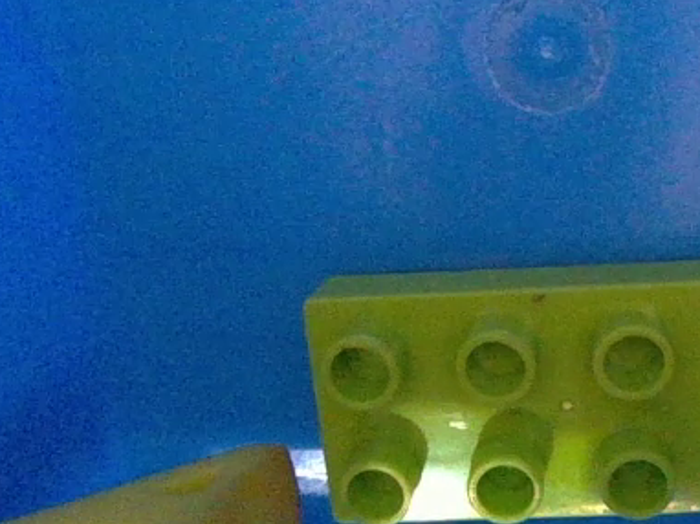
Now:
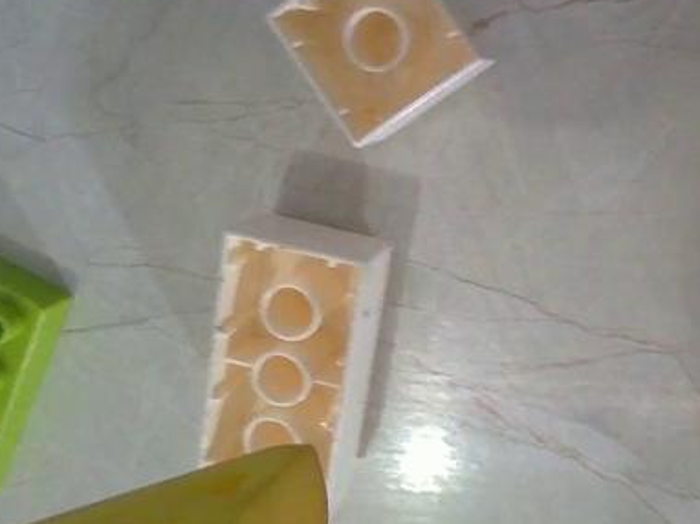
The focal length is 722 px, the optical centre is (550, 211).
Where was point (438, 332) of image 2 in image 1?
out of view
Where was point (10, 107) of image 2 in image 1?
out of view
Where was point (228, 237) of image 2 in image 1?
out of view
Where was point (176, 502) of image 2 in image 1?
on the gripper
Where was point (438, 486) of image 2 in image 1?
out of view
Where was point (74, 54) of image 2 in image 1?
out of view
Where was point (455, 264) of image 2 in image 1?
out of view
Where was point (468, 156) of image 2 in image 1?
out of view
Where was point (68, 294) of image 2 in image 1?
out of view
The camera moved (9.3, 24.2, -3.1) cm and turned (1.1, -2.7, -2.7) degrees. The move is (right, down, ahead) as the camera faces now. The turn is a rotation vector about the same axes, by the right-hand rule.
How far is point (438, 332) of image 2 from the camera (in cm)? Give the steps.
Same point in image 1: out of view, so can't triangulate
Depth by eye: about 17.7 cm
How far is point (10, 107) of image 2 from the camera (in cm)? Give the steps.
Same point in image 1: out of view, so can't triangulate
Depth by eye: about 17.4 cm
